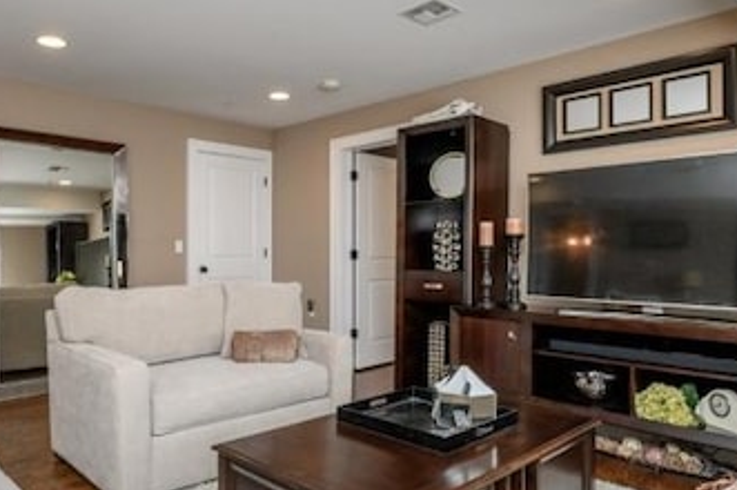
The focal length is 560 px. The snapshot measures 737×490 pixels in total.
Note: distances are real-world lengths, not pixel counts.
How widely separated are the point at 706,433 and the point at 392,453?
6.01 ft

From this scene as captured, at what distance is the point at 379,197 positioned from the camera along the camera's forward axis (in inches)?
208

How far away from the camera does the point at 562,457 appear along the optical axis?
1.91m

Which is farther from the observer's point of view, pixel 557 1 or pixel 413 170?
pixel 413 170

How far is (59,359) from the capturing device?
2454 mm

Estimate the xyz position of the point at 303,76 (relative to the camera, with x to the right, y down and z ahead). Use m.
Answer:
(-0.48, -1.17, 3.90)

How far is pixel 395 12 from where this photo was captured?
2931mm

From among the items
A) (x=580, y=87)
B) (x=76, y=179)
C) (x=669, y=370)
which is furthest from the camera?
(x=76, y=179)

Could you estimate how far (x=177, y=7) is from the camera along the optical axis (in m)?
2.74

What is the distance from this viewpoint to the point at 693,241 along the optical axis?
2.94 meters

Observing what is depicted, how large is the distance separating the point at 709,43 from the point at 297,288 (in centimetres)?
256

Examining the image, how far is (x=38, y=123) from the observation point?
390 centimetres

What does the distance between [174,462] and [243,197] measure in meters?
3.26

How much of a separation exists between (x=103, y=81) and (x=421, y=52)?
88.2 inches

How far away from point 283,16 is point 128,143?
2.15 m

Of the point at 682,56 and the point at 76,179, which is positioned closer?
the point at 682,56

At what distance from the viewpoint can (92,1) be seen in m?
2.62

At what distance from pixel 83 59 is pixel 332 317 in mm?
2768

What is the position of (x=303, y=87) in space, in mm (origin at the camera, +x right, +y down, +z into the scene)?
(-510, -1163, 4153)

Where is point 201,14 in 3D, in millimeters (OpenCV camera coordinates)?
(-879, -1187, 2830)

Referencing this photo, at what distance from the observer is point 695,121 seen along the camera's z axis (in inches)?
125

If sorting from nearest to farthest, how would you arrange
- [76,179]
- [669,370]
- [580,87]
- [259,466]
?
[259,466]
[669,370]
[580,87]
[76,179]

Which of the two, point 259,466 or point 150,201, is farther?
point 150,201
